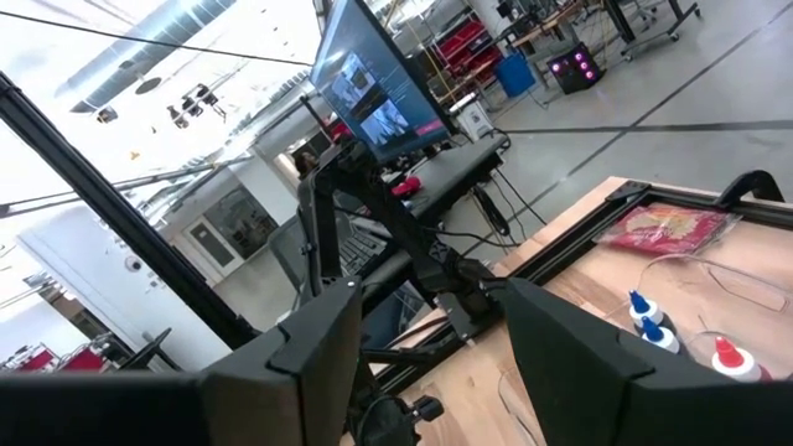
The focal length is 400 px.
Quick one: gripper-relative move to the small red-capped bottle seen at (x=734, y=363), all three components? right 25.3 centimetres, down 15.7 centimetres, forward 16.0 centimetres
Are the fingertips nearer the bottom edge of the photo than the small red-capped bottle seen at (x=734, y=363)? no
